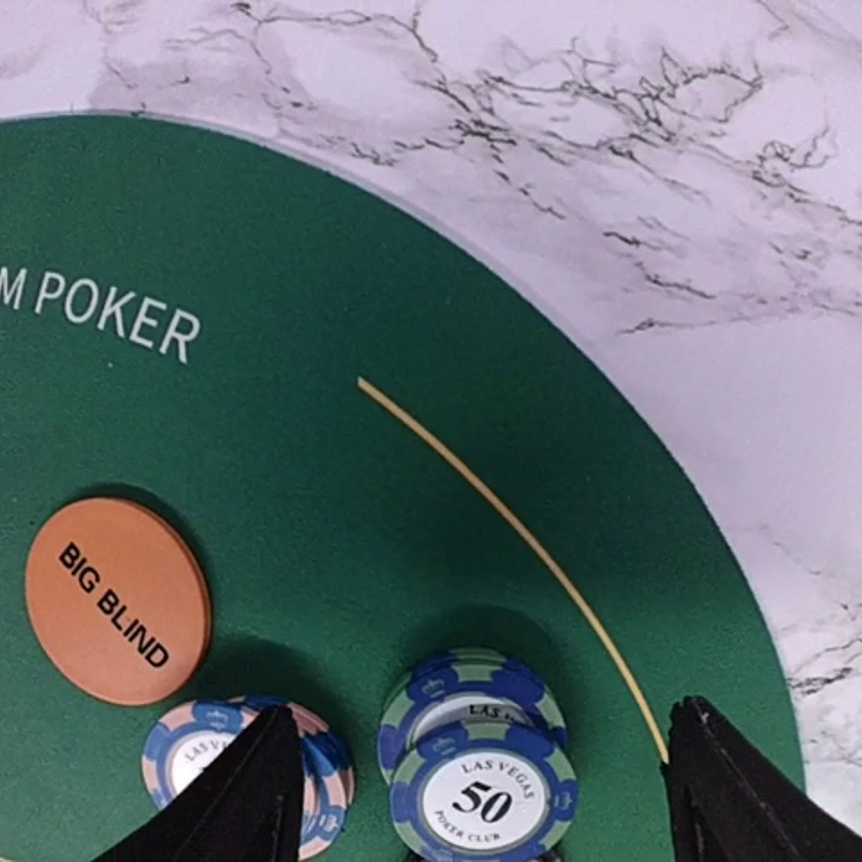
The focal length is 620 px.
Tell me the along-axis distance from the gripper's tips to the orange Big Blind button at x=114, y=584. Round it.
=> 3 centimetres
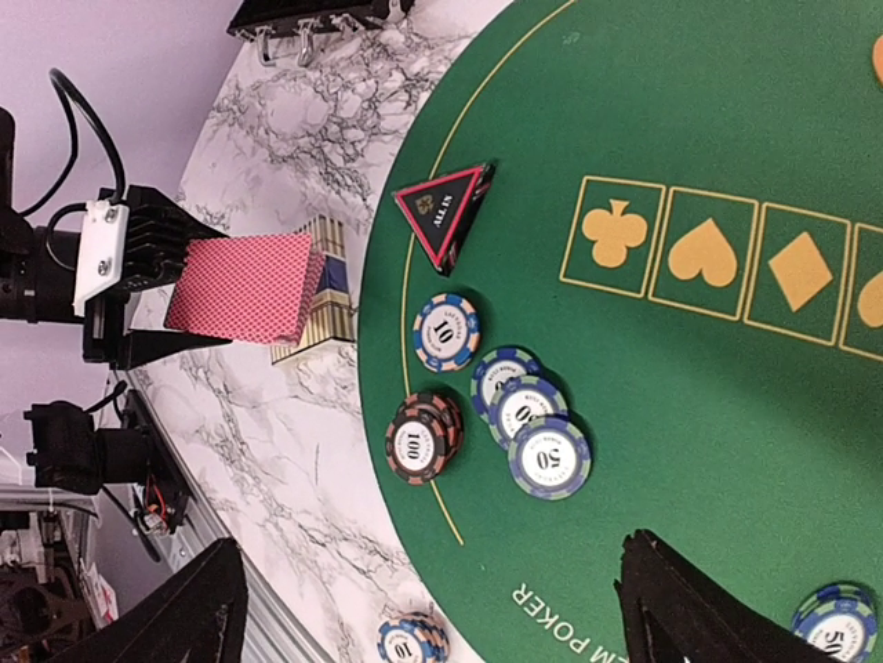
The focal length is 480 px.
Tell me the along-axis distance from the gripper's tips to the red-backed card at x=246, y=289. Round it.
=> 19 centimetres
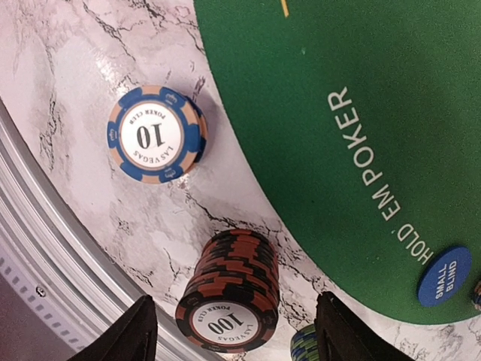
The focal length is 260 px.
Tell me the along-axis distance from the gripper's tips to the blue round button at x=446, y=274. Round it.
=> 2 centimetres
